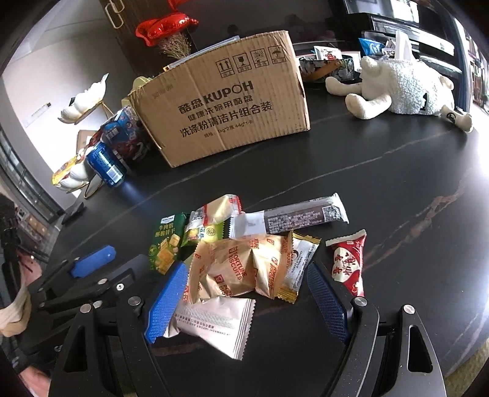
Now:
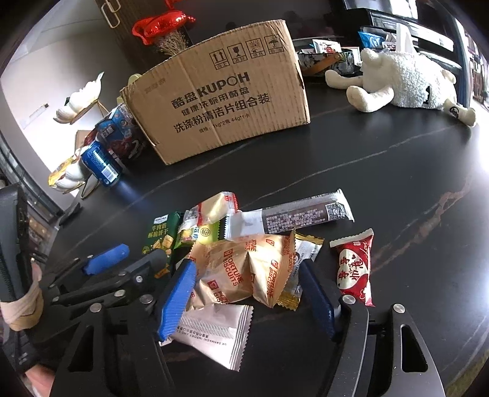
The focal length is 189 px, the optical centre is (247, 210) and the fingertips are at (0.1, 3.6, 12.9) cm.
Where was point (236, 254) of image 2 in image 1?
[241, 251]
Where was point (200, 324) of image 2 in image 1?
[206, 316]
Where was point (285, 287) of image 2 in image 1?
[284, 282]
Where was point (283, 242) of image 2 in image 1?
[281, 241]
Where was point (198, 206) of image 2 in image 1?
[204, 208]
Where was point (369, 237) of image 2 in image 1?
[361, 237]
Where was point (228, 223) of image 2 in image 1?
[232, 223]
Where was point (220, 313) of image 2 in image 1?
[225, 305]
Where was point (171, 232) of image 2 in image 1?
[178, 232]
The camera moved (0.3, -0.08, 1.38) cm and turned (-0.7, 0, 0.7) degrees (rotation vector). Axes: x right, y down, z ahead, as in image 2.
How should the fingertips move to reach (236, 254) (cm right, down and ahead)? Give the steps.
In image 1: (241, 251)
Lens distortion: small
Without the rotation = (241, 251) rotated by (0.7, 0, -0.7) degrees = (242, 249)
Disparity in x = 242 - 236 = 6 px, too small to triangulate
Estimated depth ≈ 11.3 cm
Right of the camera = (x - centre x) · depth / focal length = (236 - 247) · 11.3 / 189 = -0.7 cm
Down from the camera = (y - centre y) · depth / focal length = (254 - 210) · 11.3 / 189 = 2.6 cm
Offset = (right, down, depth) - fingertips = (-0.7, 2.6, 11.3) - (0.1, 3.6, 12.9) = (-0.8, -1.0, -1.6) cm
Would closing now pinch that exact spot? maybe
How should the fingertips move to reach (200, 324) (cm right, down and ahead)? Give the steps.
In image 1: (206, 316)
Lens distortion: too large to triangulate
Estimated depth ≈ 11.2 cm
Right of the camera ≈ -3.3 cm
Down from the camera ≈ 8.1 cm
Offset = (right, down, depth) - fingertips = (-3.3, 8.1, 11.2) - (0.1, 3.6, 12.9) = (-3.4, 4.5, -1.7) cm
Would closing now pinch that exact spot? no
